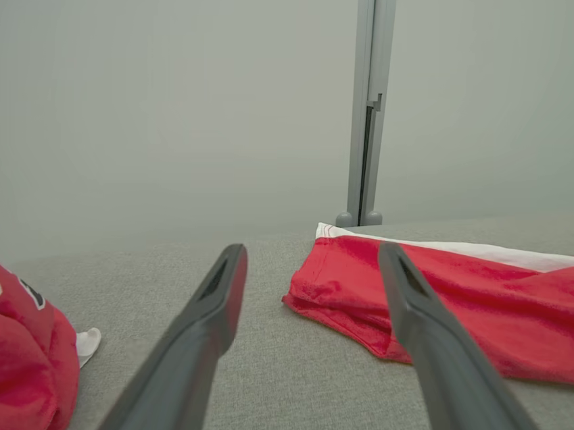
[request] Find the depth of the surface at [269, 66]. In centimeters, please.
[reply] 64 cm
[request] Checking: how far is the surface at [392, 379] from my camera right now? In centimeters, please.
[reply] 21 cm
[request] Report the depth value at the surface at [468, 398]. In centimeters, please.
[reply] 6 cm
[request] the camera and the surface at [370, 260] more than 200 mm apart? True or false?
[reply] True
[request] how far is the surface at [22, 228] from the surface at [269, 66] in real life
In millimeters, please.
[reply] 593 mm
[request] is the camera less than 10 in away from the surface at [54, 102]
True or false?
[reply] False
